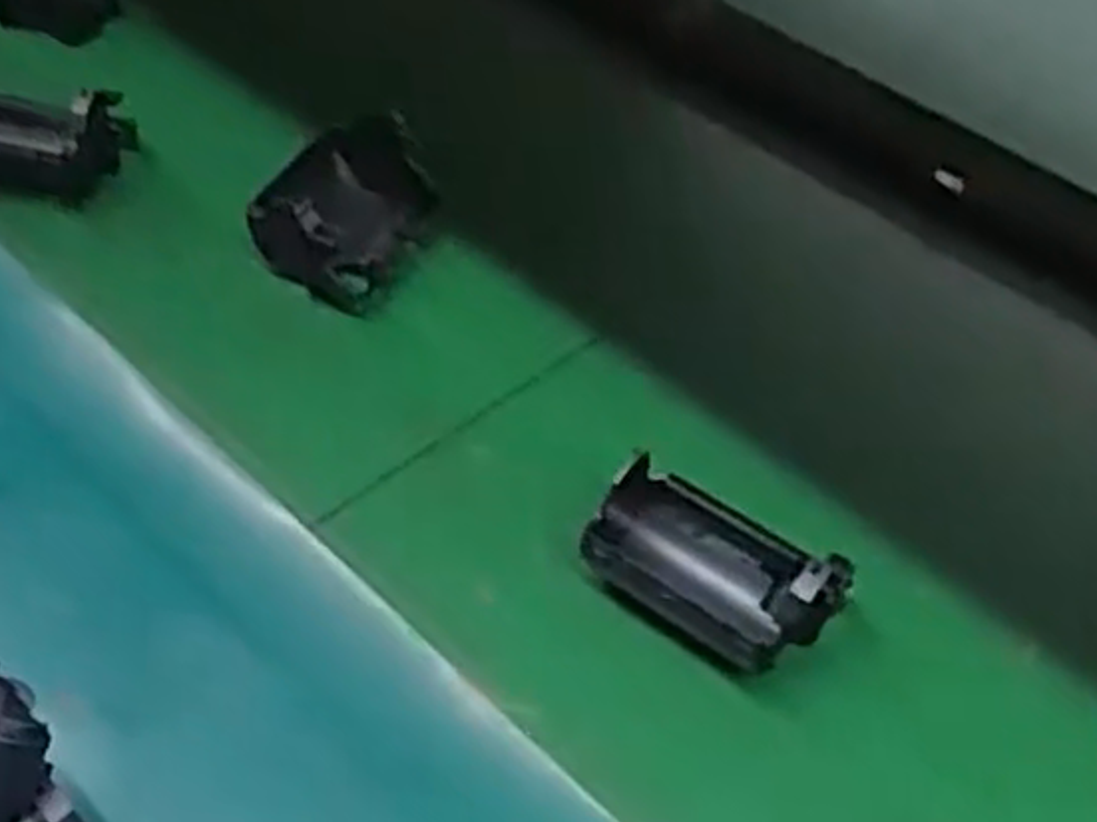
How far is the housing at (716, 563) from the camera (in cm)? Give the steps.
Edge pixels: (598, 511), (822, 630)
Actual size ≈ 7.8 cm
Apparent size = √((822 - 598)² + (630 - 511)²) = 254 px
Focal length ≈ 1390 px
Distance = focal length · actual size / apparent size = 1390 · 7.8 / 254 = 42.7 cm
